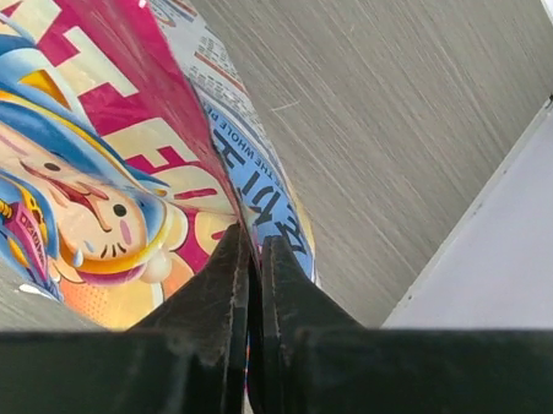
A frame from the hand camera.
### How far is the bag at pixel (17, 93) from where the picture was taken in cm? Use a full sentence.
The distance from the camera to the bag at pixel (17, 93) comes out to 14.7 cm.

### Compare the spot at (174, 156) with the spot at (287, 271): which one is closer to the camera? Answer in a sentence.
Comparing the spot at (174, 156) and the spot at (287, 271), the smaller distance from the camera belongs to the spot at (287, 271).

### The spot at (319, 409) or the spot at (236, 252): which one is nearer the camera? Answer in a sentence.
Comparing the spot at (319, 409) and the spot at (236, 252), the smaller distance from the camera belongs to the spot at (319, 409).

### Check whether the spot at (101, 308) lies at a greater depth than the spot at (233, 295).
yep

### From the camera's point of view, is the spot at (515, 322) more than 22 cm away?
yep

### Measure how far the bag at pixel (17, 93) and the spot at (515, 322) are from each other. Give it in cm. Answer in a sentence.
The real-world distance between the bag at pixel (17, 93) and the spot at (515, 322) is approximately 49.6 cm.

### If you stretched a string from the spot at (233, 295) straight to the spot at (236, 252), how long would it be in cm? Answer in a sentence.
As the crow flies, the spot at (233, 295) to the spot at (236, 252) is 2.7 cm.

